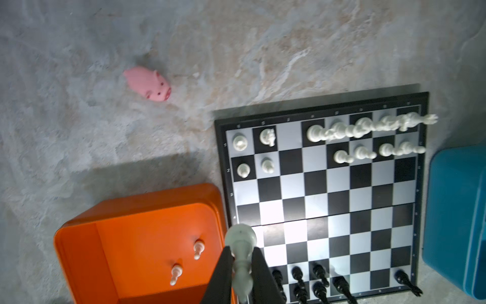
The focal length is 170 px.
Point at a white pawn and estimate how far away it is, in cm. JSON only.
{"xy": [341, 157], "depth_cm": 22.0}
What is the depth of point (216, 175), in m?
0.244
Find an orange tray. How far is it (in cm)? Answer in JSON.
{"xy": [120, 246], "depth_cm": 25.2}
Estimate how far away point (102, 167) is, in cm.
23.5
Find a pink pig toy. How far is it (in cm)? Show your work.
Position in the image: (145, 81)
Edges: (140, 94), (154, 70)
Span in the image = sqrt((154 - 140)^2 + (94 - 70)^2) = 28 px
Physical span ≈ 3.0 cm
Distance = focal length * physical span / span in the image = 170 * 3.0 / 28 = 18.2 cm
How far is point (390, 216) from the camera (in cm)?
24.7
